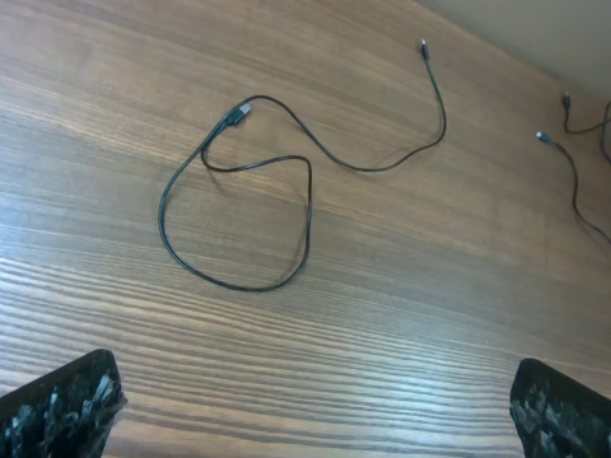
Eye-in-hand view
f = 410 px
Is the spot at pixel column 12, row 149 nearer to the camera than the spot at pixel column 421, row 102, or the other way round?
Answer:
The nearer to the camera, of the spot at pixel column 421, row 102 and the spot at pixel column 12, row 149, is the spot at pixel column 12, row 149.
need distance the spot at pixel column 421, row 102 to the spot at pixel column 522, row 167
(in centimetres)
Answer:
From the spot at pixel column 421, row 102 to the spot at pixel column 522, row 167 it is 19.9 centimetres.
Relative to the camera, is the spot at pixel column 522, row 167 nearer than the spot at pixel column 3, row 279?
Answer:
Nope.
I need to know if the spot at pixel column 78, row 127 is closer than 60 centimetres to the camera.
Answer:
Yep.
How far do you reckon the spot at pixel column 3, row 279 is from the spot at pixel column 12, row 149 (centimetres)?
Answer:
distance from the spot at pixel column 3, row 279 to the spot at pixel column 12, row 149 is roughly 11.3 centimetres
